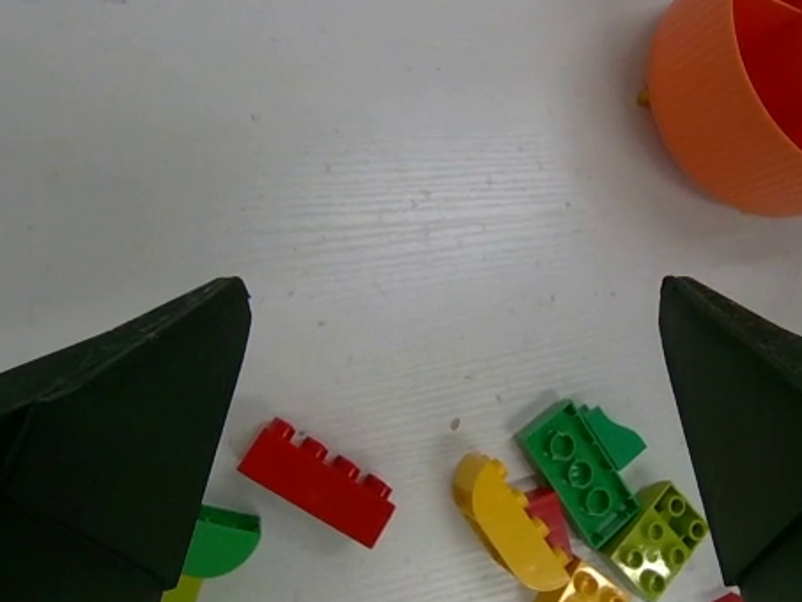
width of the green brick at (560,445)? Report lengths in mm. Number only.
30
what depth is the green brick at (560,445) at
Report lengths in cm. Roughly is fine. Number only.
33
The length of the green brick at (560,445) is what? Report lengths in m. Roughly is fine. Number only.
0.07
